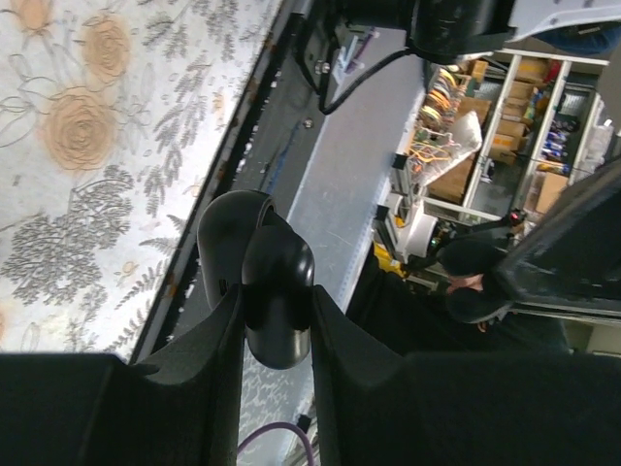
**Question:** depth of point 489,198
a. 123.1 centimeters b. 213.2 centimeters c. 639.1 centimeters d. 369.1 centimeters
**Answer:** d.

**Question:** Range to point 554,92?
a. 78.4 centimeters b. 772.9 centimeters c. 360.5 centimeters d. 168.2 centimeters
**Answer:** c.

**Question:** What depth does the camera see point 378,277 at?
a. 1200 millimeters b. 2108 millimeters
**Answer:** a.

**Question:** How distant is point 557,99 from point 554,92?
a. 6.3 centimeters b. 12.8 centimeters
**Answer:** a.

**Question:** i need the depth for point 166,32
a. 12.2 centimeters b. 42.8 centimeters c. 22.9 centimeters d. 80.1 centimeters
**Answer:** c.

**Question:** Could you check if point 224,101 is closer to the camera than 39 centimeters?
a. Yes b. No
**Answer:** a.

